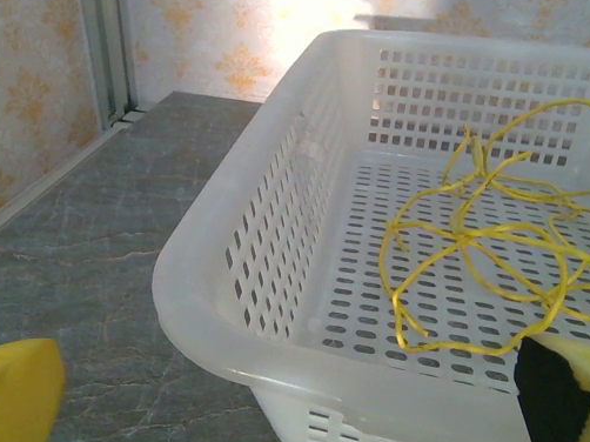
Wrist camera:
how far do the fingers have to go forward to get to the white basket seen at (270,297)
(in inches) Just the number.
3.6
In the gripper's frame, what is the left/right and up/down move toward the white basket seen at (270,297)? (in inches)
left by 0.3, then down by 2.3
